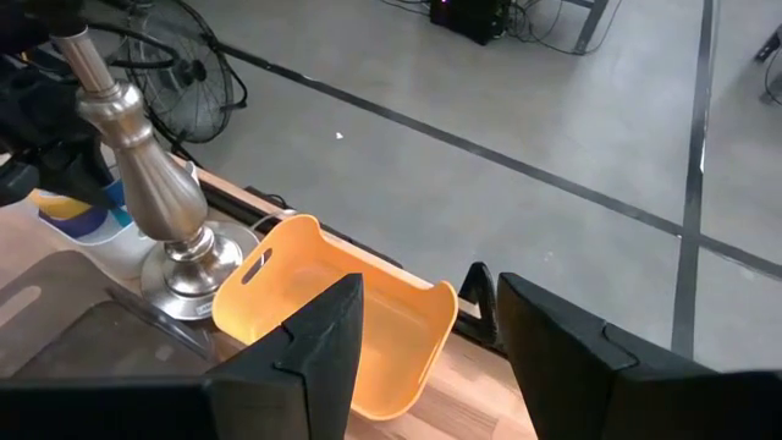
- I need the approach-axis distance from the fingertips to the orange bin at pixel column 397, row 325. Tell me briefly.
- 26.9 cm from the fingertips.
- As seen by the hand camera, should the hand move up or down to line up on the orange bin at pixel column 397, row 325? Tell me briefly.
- Down in the wrist-cam view.
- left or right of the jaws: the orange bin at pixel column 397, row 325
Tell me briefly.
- Left, that's it.
